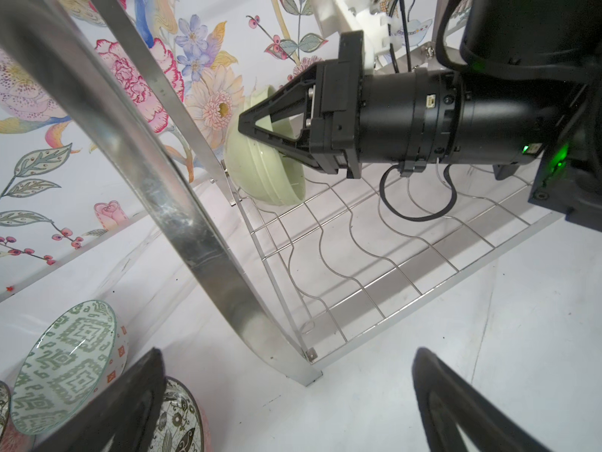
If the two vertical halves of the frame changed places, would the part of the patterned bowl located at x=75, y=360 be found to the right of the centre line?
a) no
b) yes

b)

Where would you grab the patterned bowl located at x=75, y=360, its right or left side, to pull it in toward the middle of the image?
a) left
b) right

b)

